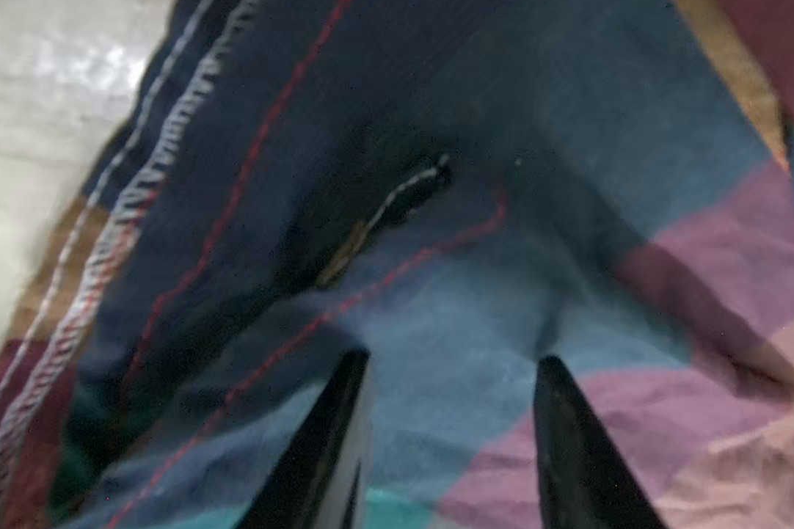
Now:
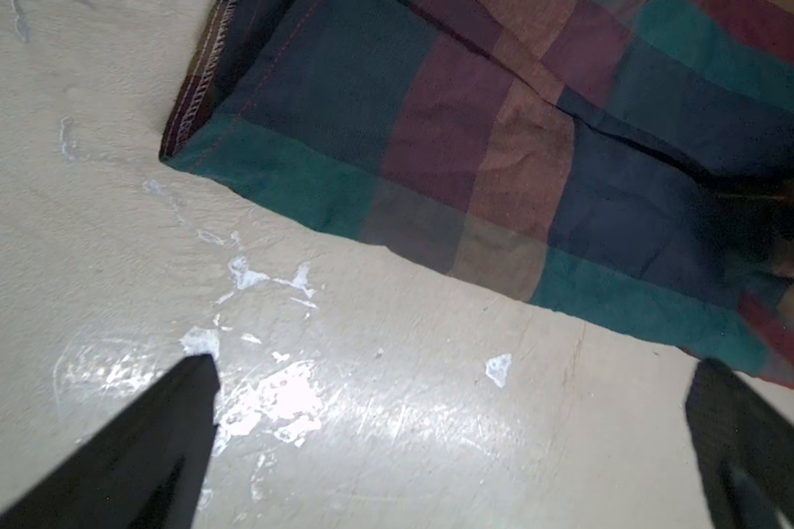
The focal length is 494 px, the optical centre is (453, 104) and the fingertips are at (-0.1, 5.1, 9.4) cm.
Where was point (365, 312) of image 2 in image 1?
out of view
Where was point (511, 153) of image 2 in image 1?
[702, 503]
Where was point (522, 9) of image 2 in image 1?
out of view
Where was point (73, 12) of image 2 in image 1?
out of view
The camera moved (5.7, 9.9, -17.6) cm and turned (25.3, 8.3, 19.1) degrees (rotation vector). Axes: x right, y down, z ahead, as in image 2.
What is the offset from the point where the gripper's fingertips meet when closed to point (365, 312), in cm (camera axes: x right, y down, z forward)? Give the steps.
Match in image 1: out of view, so can't triangulate
Estimated depth ≈ 25.1 cm
Right of the camera ≈ -4.4 cm
Down from the camera ≈ 9.9 cm
From the fingertips = (right, down, depth) − fingertips = (-4.4, 9.9, 25.1) − (-0.1, 5.1, 9.4) = (-4.3, 4.8, 15.7) cm
Is that point where the fingertips would close? no
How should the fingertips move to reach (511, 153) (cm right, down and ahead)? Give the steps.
Match in image 1: (702, 503)
Lens distortion: small
Without the rotation = (702, 503) rotated by (-25.3, -8.3, -19.1) degrees = (950, 818)
Parallax in y = 818 − 153 = 665 px
Pixels from centre = 818 − 104 = 714 px
Depth = (focal length × move down − pixels from centre × move ahead) / parallax = (494 × 9.9 − 714 × (-17.6)) / 665 = (4890.6 − (-12566.4)) / 665 = 17457 / 665 = 26.3 cm
Right of the camera ≈ 3.1 cm
Down from the camera ≈ 2.4 cm
From the fingertips = (right, down, depth) − fingertips = (3.1, 2.4, 26.3) − (-0.1, 5.1, 9.4) = (3.2, -2.7, 16.9) cm
Is that point where the fingertips would close? no
